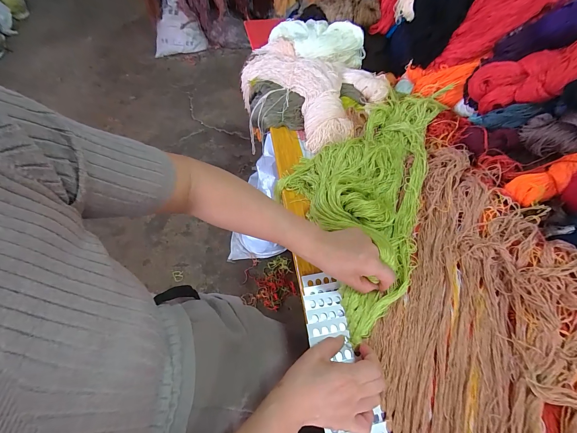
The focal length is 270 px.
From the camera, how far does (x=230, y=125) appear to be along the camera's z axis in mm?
1606

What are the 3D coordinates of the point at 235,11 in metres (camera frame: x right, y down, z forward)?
(-0.430, -1.656, 2.156)

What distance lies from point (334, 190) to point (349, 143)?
128 mm

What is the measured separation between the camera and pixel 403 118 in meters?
0.606

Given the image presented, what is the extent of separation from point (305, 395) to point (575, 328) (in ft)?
1.141

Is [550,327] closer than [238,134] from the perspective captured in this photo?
Yes

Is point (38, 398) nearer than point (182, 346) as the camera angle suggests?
Yes

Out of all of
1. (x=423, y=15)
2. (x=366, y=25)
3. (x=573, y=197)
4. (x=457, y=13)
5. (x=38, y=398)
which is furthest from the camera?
(x=366, y=25)

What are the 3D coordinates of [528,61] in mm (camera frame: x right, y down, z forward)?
(408, -263, 455)

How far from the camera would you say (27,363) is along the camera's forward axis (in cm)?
16.6

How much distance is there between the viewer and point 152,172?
12.20 inches

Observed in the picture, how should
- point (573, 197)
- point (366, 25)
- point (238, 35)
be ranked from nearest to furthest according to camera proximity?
1. point (573, 197)
2. point (366, 25)
3. point (238, 35)

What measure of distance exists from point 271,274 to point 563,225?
875 millimetres

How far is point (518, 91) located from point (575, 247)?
266 millimetres

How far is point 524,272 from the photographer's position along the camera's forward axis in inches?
14.67

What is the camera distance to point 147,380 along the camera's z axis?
0.253 metres

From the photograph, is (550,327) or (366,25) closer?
(550,327)

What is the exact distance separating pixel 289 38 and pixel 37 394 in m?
0.882

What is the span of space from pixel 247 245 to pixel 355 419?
884 millimetres

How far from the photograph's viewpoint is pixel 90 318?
20.9 centimetres

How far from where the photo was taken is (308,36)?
2.465ft

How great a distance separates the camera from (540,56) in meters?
0.444

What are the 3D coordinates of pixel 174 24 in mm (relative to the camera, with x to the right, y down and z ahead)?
(-856, -1438, 2006)
